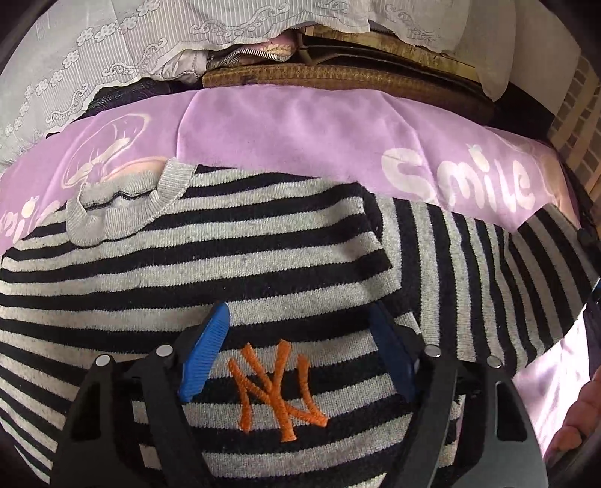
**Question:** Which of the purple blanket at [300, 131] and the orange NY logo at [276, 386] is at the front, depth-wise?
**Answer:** The orange NY logo

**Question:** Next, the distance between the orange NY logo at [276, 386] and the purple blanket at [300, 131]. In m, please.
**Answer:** ~0.191 metres

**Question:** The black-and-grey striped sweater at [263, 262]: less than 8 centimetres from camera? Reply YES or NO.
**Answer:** NO

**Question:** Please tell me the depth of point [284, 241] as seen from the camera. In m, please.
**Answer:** ~0.142 metres

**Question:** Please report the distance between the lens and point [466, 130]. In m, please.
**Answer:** ~0.202 metres

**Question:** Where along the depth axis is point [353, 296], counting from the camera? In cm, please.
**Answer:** ~12.2 centimetres

